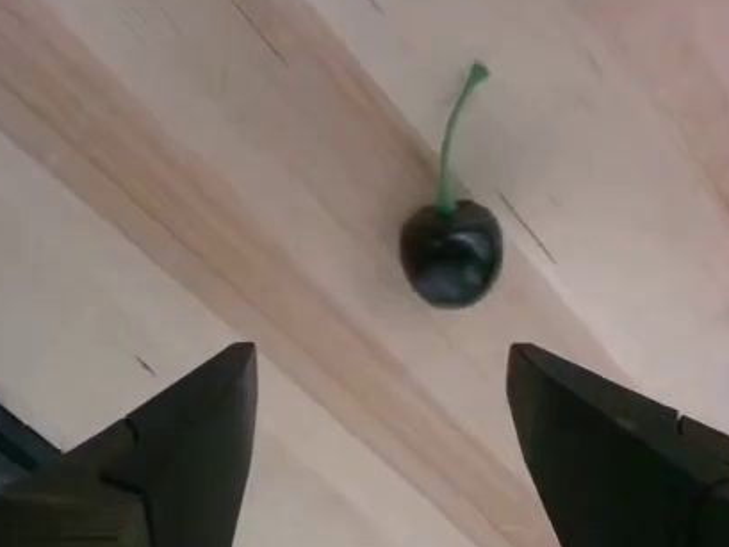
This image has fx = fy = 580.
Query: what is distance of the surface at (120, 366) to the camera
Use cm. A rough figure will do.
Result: 17
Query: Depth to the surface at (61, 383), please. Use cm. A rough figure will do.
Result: 17
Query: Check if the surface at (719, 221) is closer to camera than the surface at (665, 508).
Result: No
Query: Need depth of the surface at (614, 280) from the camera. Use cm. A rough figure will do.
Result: 16
